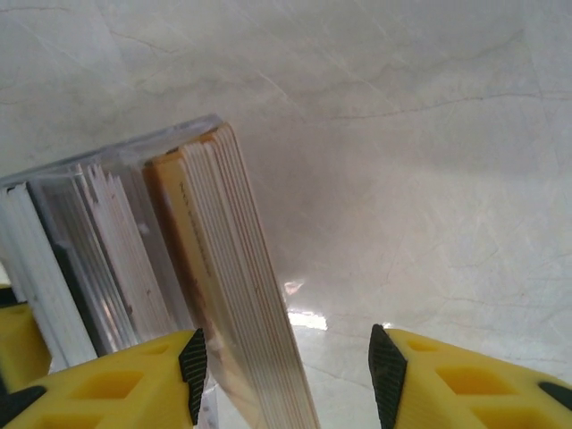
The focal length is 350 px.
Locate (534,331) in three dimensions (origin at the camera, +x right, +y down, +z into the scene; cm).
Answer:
(11.7, 5.4, 16.1)

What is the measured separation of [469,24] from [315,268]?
116 mm

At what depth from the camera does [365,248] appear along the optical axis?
0.158 meters

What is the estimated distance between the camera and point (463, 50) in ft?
0.445

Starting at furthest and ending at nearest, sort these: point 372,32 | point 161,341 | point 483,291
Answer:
point 483,291
point 372,32
point 161,341

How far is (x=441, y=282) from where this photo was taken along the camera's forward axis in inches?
6.27

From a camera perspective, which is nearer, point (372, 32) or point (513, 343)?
point (372, 32)

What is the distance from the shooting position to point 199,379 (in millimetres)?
90

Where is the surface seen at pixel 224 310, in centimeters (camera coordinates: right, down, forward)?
(-1.5, 2.5, 9.1)

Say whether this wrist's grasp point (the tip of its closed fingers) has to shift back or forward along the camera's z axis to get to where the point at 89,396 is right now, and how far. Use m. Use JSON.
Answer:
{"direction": "back", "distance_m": 0.026}

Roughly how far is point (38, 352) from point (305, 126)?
0.418ft

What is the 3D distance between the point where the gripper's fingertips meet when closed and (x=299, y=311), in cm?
7.6

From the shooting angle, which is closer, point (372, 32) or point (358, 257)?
point (372, 32)

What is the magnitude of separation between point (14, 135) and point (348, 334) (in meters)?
0.180

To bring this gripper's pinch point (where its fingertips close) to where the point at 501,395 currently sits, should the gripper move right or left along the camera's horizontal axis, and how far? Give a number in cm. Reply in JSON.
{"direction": "right", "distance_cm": 3.6}

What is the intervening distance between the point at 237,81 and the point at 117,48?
0.052 meters

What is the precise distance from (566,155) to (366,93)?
8.5cm

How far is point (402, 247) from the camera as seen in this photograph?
0.513ft

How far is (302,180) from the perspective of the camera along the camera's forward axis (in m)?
0.153

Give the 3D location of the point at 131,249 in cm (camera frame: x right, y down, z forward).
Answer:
(-4.3, 1.0, 10.1)

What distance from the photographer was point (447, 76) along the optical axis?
138 mm

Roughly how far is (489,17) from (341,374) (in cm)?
16.8

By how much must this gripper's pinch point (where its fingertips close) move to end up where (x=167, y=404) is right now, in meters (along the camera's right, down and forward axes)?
(-0.024, 0.001, -0.026)

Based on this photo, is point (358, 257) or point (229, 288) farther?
point (358, 257)

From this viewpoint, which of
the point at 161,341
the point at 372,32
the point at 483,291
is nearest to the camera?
the point at 161,341

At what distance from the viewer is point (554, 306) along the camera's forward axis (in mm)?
158

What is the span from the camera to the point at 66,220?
0.106 meters
